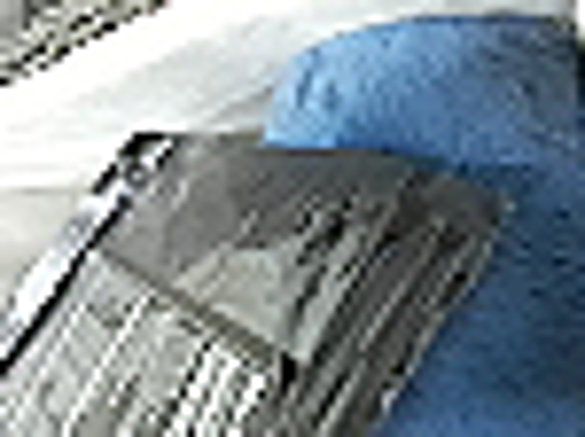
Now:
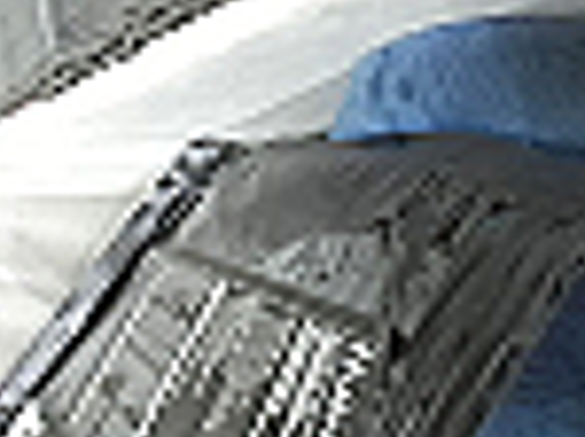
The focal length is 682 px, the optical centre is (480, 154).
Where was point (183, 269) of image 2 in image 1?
[117, 275]
